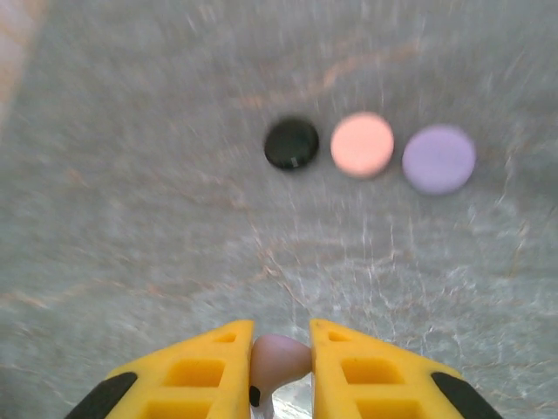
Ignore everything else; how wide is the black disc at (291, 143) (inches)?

1.8 in.

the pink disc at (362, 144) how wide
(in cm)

4.9 cm.

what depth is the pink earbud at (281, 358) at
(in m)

0.084 m.

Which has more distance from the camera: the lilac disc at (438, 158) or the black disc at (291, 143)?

The black disc.

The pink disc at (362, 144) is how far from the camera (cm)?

26.7 cm.

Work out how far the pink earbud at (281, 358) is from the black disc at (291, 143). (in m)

0.222 m.

